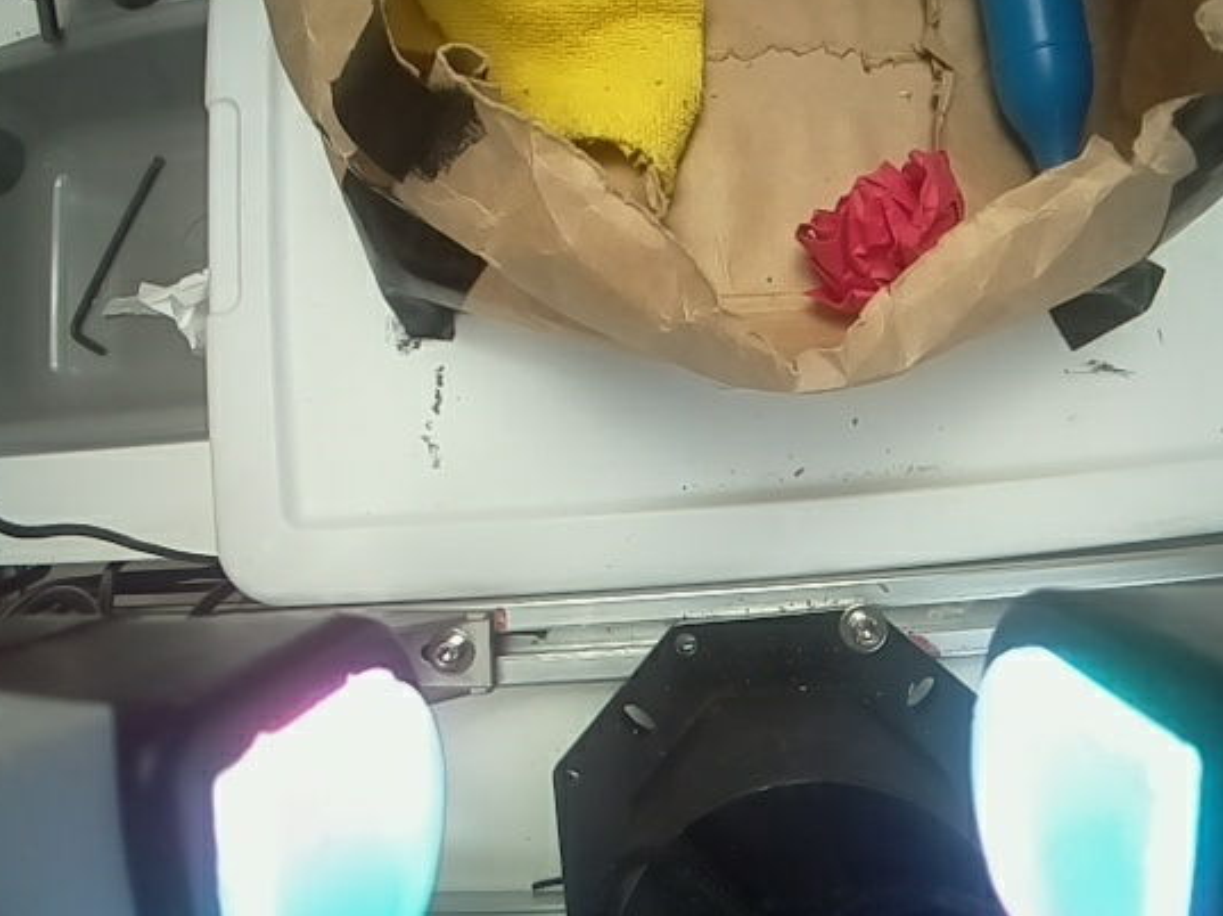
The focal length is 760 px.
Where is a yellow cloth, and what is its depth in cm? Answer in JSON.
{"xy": [568, 7], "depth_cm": 24.7}
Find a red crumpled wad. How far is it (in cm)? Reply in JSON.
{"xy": [884, 224], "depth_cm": 21.8}
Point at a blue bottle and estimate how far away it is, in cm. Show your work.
Position in the image: (1035, 23)
Edge pixels: (985, 37), (1084, 20)
Size in the image = √((1084 − 985)² + (37 − 20)²) = 100 px
Actual size ≈ 3.1 cm
Depth = focal length × actual size ÷ size in the image = 760 × 3.1 ÷ 100 = 23.6 cm
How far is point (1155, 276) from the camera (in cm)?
25.0
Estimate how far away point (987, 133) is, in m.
0.258
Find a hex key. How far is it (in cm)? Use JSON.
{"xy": [108, 260], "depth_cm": 33.0}
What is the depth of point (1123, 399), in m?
0.250
